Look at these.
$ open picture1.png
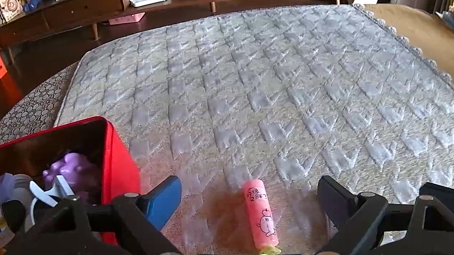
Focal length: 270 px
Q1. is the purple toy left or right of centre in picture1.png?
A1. Left

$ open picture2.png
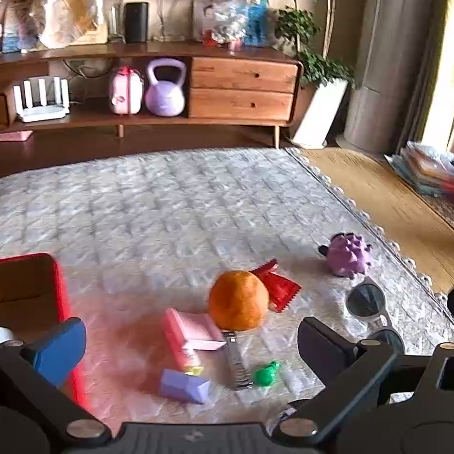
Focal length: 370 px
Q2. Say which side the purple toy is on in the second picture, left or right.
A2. Right

